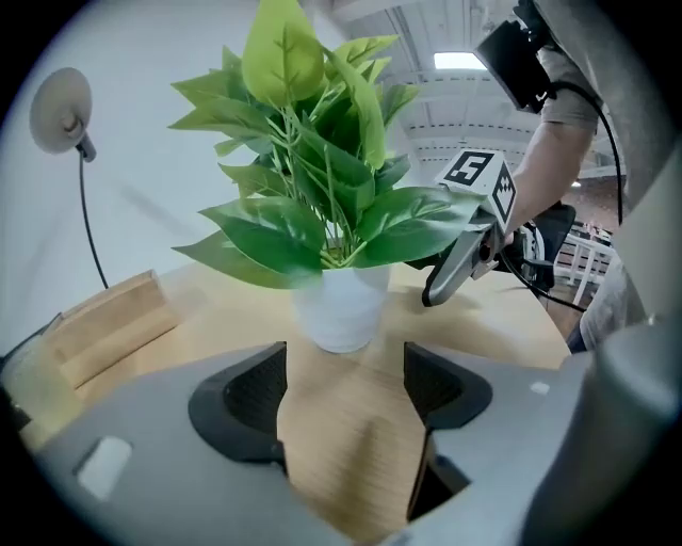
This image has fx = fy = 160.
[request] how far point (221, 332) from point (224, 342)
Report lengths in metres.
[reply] 0.025 m
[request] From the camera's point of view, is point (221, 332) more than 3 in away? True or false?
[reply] true
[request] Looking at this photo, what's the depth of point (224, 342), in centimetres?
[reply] 15.7 cm
